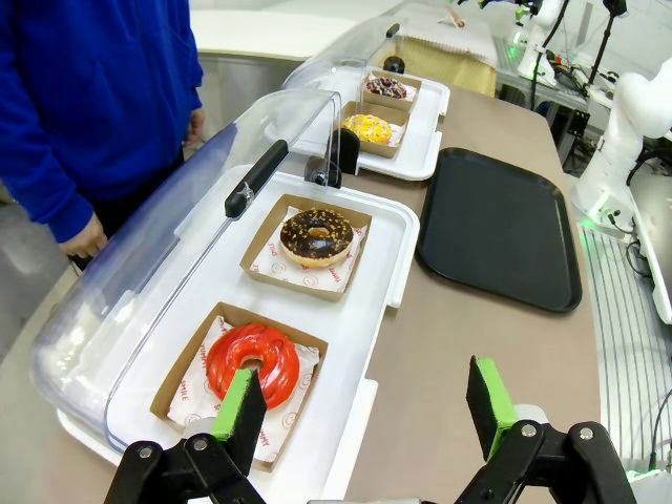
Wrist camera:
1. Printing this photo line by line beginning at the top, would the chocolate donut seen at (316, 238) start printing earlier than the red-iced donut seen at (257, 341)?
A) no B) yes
B)
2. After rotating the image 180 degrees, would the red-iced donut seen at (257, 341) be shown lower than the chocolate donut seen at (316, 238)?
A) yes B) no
B)
